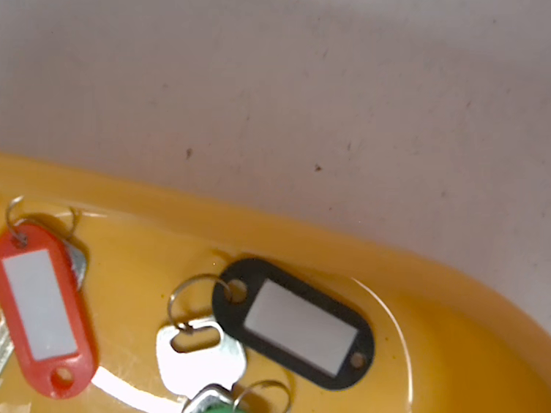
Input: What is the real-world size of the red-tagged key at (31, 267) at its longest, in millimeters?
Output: It's 50 mm long.
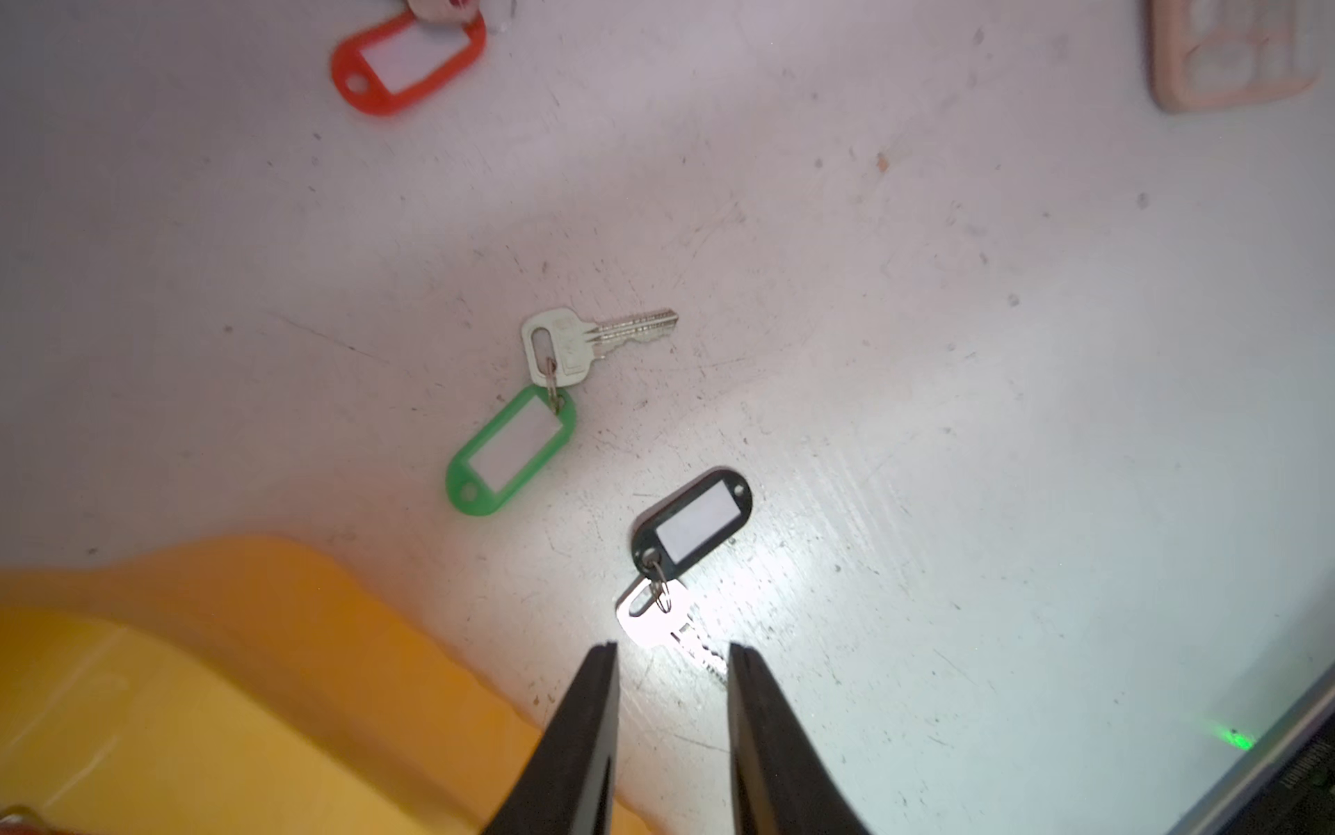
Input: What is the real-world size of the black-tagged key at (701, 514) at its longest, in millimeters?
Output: It's 49 mm long.
